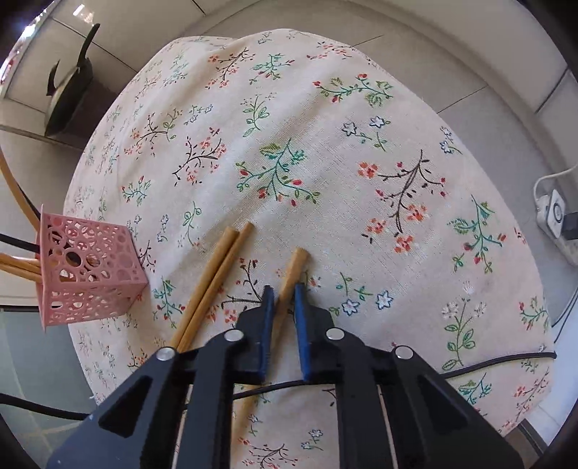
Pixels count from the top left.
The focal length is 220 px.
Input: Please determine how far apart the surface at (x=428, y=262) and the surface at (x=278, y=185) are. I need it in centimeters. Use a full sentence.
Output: The distance from the surface at (x=428, y=262) to the surface at (x=278, y=185) is 9.8 cm.
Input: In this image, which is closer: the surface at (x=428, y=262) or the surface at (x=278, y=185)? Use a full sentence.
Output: Between the surface at (x=278, y=185) and the surface at (x=428, y=262), the nearer to the camera turns out to be the surface at (x=428, y=262).
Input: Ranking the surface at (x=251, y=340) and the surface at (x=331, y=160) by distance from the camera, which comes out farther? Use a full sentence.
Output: In this photo, of the surface at (x=251, y=340) and the surface at (x=331, y=160), the more distant one is the surface at (x=331, y=160).
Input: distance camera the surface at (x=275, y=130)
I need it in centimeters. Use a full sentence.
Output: The camera is separated from the surface at (x=275, y=130) by 13.7 cm.
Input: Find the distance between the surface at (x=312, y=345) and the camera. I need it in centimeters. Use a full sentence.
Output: The depth of the surface at (x=312, y=345) is 7.3 cm.
